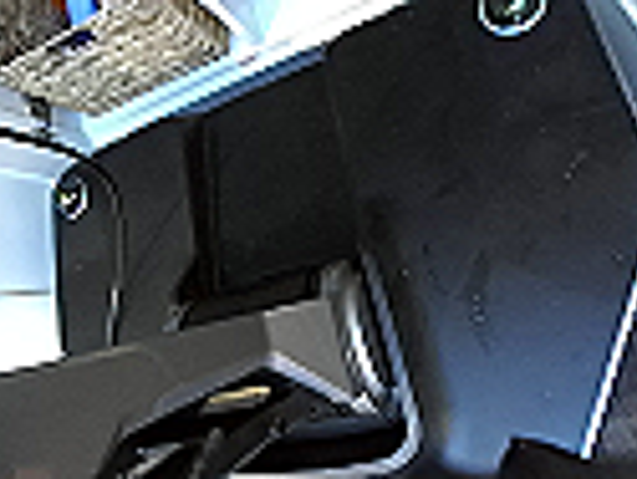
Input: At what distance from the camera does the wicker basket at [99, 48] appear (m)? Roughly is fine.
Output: 0.61 m.
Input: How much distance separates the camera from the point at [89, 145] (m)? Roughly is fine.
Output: 0.80 m.
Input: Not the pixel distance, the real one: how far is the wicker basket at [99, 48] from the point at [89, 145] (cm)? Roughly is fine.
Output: 24 cm.
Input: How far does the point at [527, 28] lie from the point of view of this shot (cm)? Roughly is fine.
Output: 40 cm.
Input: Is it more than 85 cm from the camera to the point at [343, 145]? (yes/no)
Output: No.
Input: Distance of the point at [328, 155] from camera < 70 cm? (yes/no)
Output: Yes.
